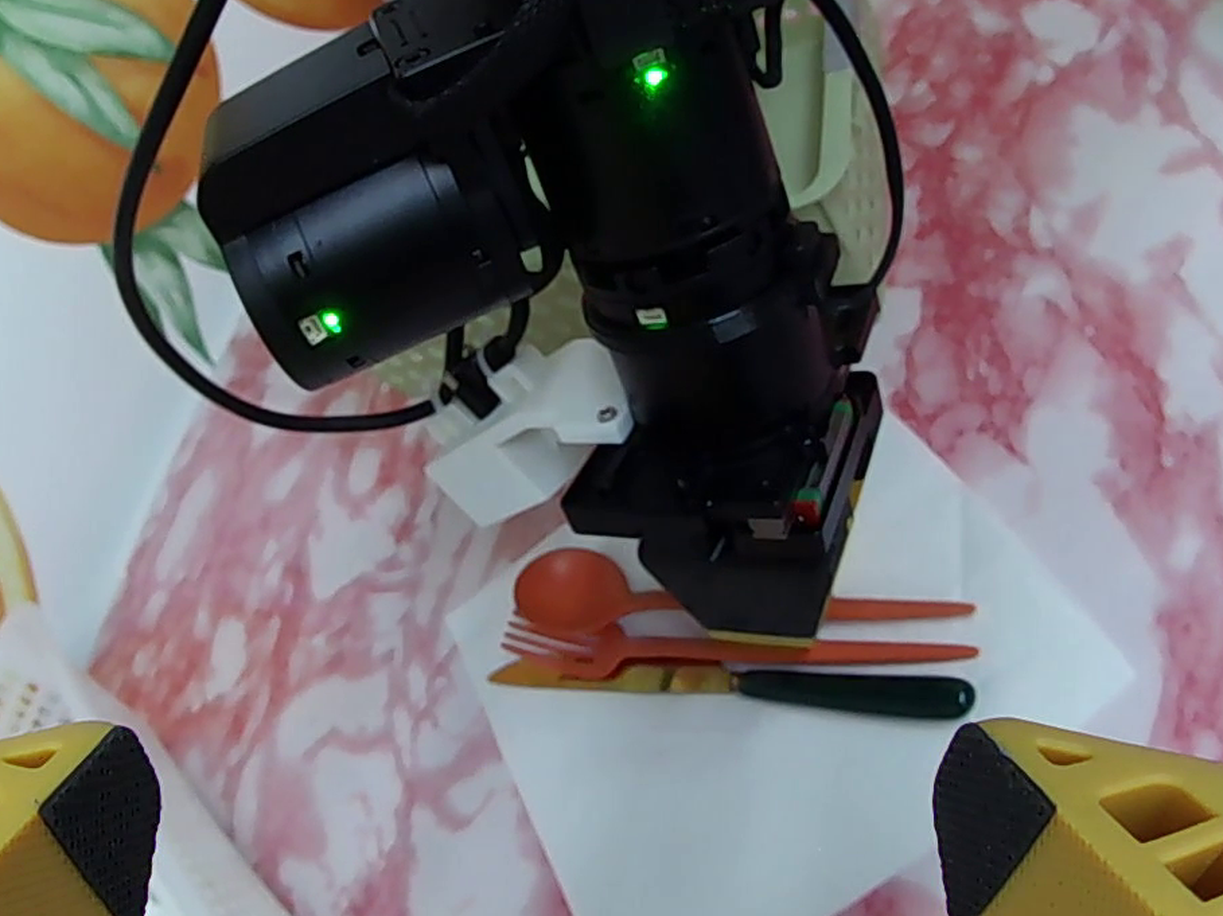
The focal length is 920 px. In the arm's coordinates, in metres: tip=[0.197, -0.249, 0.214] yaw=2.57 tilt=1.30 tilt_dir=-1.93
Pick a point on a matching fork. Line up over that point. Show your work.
Matching fork: at (563, 653)
Going straight down, the gripper lands at: (921, 874)
Error right in the picture ~ -0.117 m
Error up in the picture ~ 0.114 m
Picture right, in the arm's axes = (cos(yaw), sin(yaw)) = (cos(2.57), sin(2.57)) = (-0.841, 0.541)
Picture up, in the arm's axes = (-sin(yaw), cos(yaw)) = (-0.541, -0.841)
Move = error right * picture right + error up * picture up = -0.117 * (-0.841, 0.541) + 0.114 * (-0.541, -0.841) = (0.037, -0.159) m
New position = tip + move = (0.197, -0.249) + (0.037, -0.159) = (0.234, -0.408) m
Length of the move = sqrt(0.037**2 + (-0.159)**2) = 0.163 m
Lined up already (within 0.02 m)? 0.163 >= 0.02, so no
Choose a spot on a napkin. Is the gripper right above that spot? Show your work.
Napkin: at (751, 833)
Going straight down, the gripper lands at: (921, 874)
Error right in the picture ~ -0.053 m
Error up in the picture ~ 0.029 m
Picture right, in the arm's axes = (cos(yaw), sin(yaw)) = (cos(2.57), sin(2.57)) = (-0.841, 0.541)
Picture up, in the arm's axes = (-sin(yaw), cos(yaw)) = (-0.541, -0.841)
Move = error right * picture right + error up * picture up = -0.053 * (-0.841, 0.541) + 0.029 * (-0.541, -0.841) = (0.029, -0.053) m
New position = tip + move = (0.197, -0.249) + (0.029, -0.053) = (0.226, -0.302) m
Length of the move = sqrt(0.029**2 + (-0.053)**2) = 0.060 m
Lined up (within 0.02 m)? 0.060 >= 0.02, so no
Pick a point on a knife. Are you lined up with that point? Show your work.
Knife: at (859, 692)
Going straight down, the gripper lands at: (921, 874)
Error right in the picture ~ -0.006 m
Error up in the picture ~ 0.064 m
Picture right, in the arm's axes = (cos(yaw), sin(yaw)) = (cos(2.57), sin(2.57)) = (-0.841, 0.541)
Picture up, in the arm's axes = (-sin(yaw), cos(yaw)) = (-0.541, -0.841)
Move = error right * picture right + error up * picture up = -0.006 * (-0.841, 0.541) + 0.064 * (-0.541, -0.841) = (-0.030, -0.057) m
New position = tip + move = (0.197, -0.249) + (-0.030, -0.057) = (0.167, -0.306) m
Length of the move = sqrt((-0.030)**2 + (-0.057)**2) = 0.064 m
Lined up (within 0.02 m)? 0.064 >= 0.02, so no
